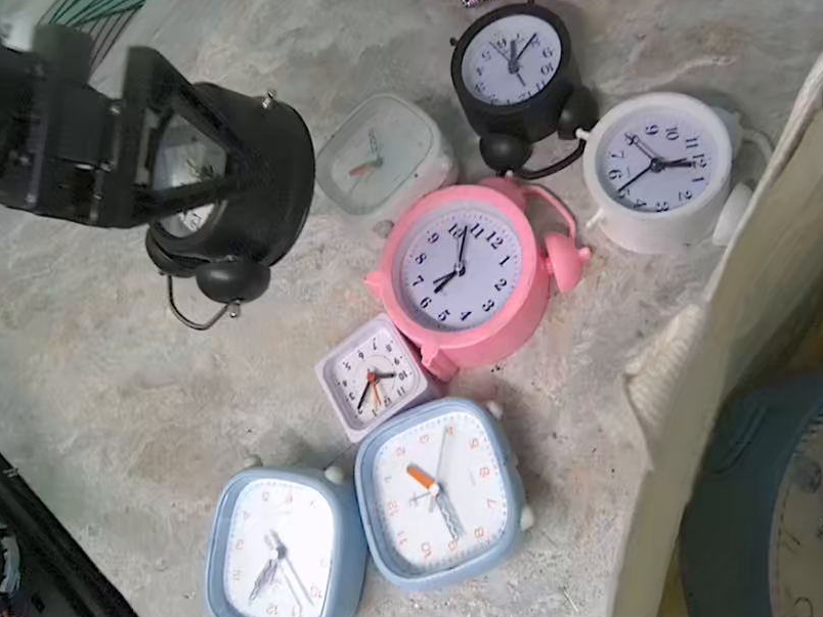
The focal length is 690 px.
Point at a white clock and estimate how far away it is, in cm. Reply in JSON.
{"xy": [670, 200], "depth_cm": 41.5}
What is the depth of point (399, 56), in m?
0.56
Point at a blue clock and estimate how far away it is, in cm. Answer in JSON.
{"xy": [289, 554], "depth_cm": 41.2}
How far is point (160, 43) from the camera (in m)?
0.66
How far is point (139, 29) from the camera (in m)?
0.68
